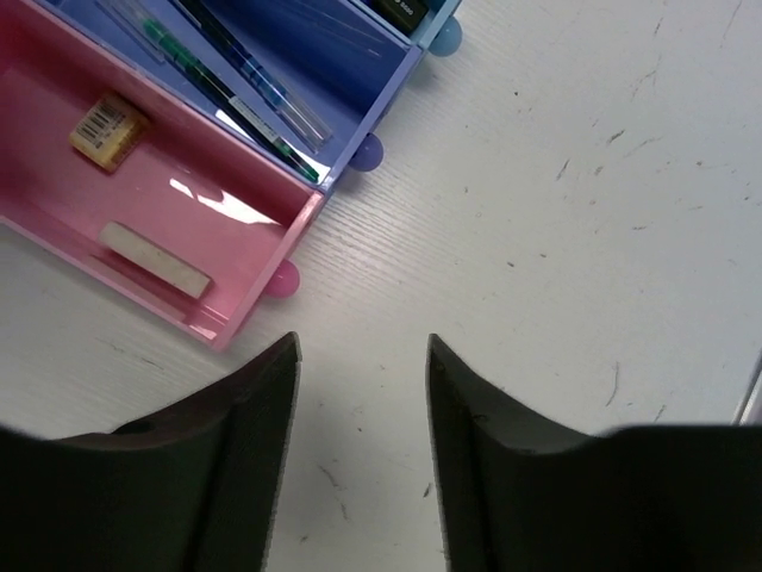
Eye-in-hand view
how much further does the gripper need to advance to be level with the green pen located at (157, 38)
16.3 cm.
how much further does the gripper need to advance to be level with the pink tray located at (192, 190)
11.3 cm.
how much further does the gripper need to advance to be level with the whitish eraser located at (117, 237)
7.6 cm.
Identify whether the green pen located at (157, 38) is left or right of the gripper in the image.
Left.
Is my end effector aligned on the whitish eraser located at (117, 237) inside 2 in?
Nope.
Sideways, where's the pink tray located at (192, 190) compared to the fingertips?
Left 9.4 cm.
